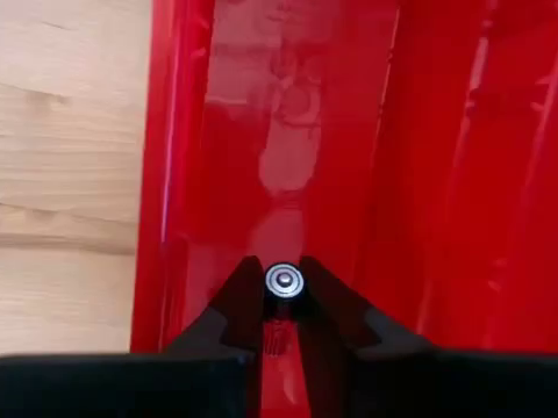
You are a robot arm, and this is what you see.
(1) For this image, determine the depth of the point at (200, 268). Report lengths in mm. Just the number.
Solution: 164
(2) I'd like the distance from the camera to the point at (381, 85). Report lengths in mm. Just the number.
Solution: 168
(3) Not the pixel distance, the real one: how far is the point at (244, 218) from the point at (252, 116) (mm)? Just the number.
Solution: 43
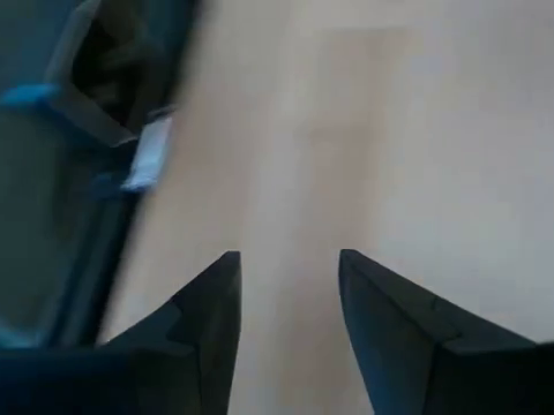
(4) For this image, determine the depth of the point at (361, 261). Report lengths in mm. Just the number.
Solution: 97
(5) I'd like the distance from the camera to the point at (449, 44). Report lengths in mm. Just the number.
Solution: 158
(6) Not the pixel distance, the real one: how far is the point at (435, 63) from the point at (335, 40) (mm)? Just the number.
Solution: 44
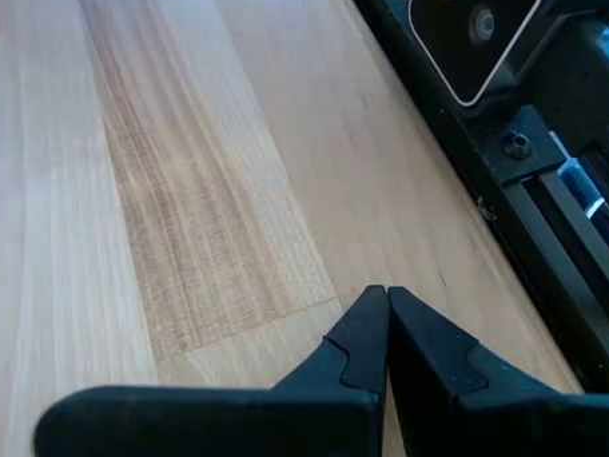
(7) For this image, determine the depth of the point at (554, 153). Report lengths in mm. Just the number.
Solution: 125
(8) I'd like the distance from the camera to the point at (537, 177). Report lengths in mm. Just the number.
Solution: 124
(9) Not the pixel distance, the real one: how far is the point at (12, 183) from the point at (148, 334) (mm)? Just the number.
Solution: 59
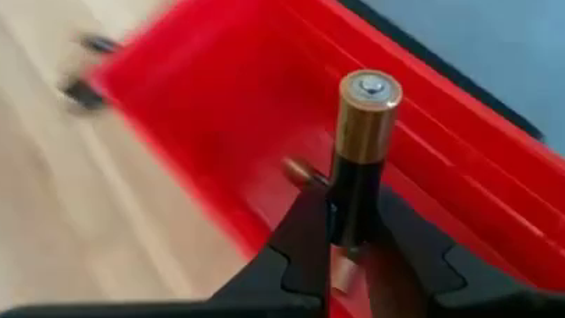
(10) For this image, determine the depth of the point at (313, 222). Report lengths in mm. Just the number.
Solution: 83
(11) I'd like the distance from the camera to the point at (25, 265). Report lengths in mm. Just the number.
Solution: 300
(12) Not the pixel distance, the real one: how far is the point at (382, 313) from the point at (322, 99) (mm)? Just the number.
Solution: 200
